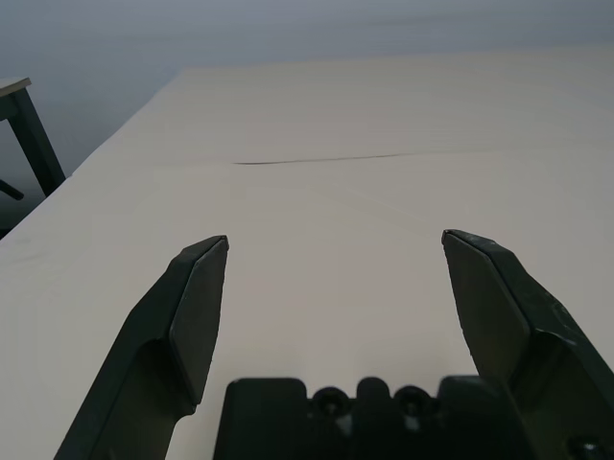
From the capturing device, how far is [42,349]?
0.693 ft

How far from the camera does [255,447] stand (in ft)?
0.182

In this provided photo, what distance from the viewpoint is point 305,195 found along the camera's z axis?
1.160 ft

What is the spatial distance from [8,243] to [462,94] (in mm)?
616

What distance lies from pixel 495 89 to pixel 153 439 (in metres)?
0.682

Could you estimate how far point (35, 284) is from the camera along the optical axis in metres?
0.260

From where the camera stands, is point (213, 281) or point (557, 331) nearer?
point (557, 331)

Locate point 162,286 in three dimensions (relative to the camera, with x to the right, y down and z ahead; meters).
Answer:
(-0.035, 0.013, 0.090)

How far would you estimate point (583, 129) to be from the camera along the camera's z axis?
45.3cm

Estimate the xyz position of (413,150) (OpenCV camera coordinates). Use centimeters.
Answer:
(12.1, -9.3, 43.1)

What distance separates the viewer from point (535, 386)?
0.076 m

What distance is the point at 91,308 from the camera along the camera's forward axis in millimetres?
238

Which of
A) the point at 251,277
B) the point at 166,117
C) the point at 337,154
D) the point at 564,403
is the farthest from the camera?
the point at 166,117

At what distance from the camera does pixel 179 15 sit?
2.559 feet

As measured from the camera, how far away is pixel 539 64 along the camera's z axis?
69.0 centimetres

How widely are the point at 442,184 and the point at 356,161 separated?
3.84 inches

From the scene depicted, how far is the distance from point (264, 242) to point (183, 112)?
1.321ft

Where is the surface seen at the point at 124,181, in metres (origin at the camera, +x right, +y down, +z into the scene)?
(-0.194, -0.054, 0.397)

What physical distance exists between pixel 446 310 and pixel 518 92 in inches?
20.31

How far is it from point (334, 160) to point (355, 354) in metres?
0.260

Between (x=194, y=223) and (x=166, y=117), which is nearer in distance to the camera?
(x=194, y=223)

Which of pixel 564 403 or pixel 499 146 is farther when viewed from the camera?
pixel 499 146

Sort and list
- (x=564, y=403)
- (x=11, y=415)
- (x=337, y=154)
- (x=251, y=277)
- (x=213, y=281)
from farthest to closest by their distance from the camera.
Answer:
1. (x=337, y=154)
2. (x=251, y=277)
3. (x=11, y=415)
4. (x=213, y=281)
5. (x=564, y=403)
